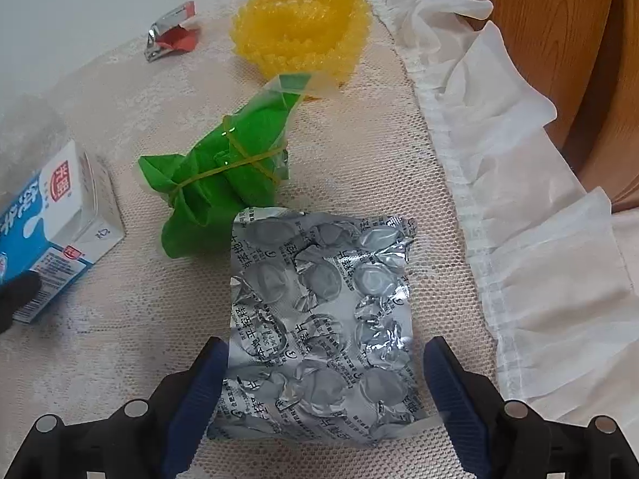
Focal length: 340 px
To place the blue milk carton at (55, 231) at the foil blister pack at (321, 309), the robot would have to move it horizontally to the right in the image.
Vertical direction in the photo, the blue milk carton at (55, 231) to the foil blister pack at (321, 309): down.
